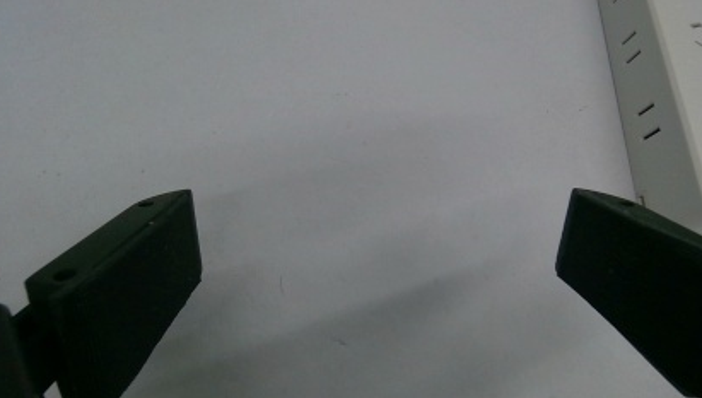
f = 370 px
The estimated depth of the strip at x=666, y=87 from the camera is 14.8 centimetres.
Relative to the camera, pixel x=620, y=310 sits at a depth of 7.7 centimetres.
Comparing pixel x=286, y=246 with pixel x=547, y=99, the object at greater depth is pixel x=547, y=99.
